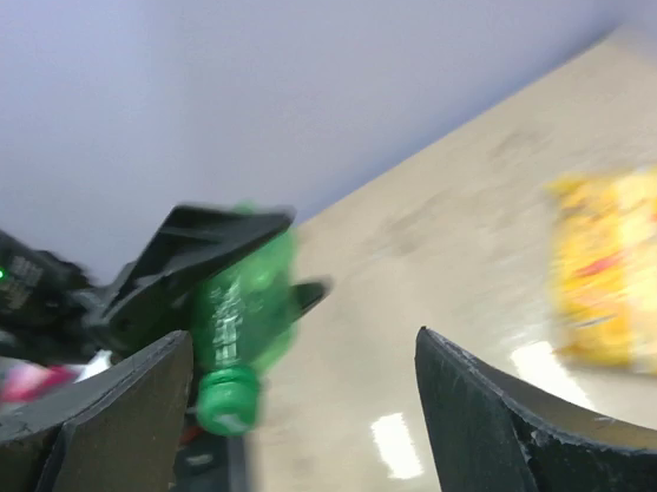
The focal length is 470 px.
- Want the green cap at pixel (228,392) farther from the image centre? Push it from which side, left or right?
Options: left | right
- right
- If this photo were placed immediately to the left of another photo, would the green cap at pixel (228,392) be closer to the join than to this photo's outer edge?
Options: yes | no
- no
- Would a line sliding down from the top of the photo reach the green bottle at pixel (245,310) before the green cap at pixel (228,392)?
Options: no | yes
- yes
- If the image is covered over from the top downward, is the green bottle at pixel (245,310) hidden before the green cap at pixel (228,392)?
Options: yes | no
- yes
